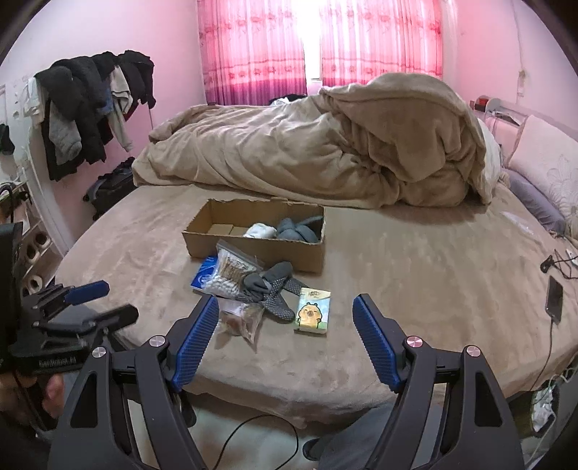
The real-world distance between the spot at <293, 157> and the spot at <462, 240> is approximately 49 cm.
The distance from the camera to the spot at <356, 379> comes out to 25 cm.
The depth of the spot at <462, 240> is 43 cm.
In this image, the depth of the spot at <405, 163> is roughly 47 cm.
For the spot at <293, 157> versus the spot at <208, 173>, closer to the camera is the spot at <293, 157>.
